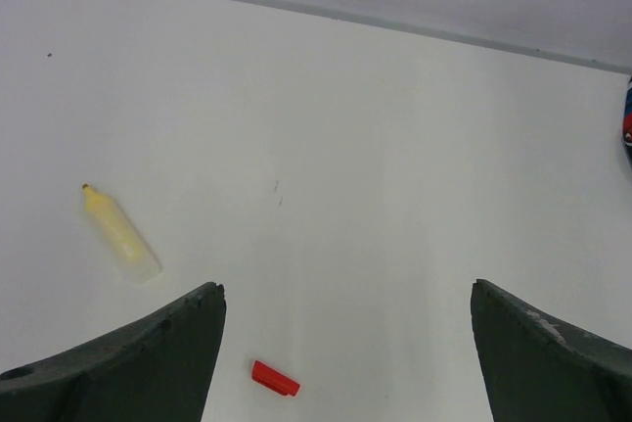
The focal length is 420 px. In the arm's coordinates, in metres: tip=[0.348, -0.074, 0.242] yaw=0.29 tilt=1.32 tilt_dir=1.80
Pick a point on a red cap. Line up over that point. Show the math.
Red cap: at (266, 376)
Spot straight below the gripper: (293, 370)
Offset right in the picture ~ -0.022 m
Offset up in the picture ~ -0.006 m
Picture right, in the arm's axes = (cos(yaw), sin(yaw)) = (cos(0.29), sin(0.29)) = (0.958, 0.286)
Picture up, in the arm's axes = (-sin(yaw), cos(yaw)) = (-0.286, 0.958)
Move = offset right * picture right + offset up * picture up = -0.022 * (0.958, 0.286) + (-0.006) * (-0.286, 0.958) = (-0.019, -0.012) m
Target = tip + move = (0.348, -0.074) + (-0.019, -0.012) = (0.329, -0.086) m
Distance to move = sqrt((-0.019)**2 + (-0.012)**2) = 0.022 m
Already lined up (within 0.02 m)? 0.022 >= 0.02, so no
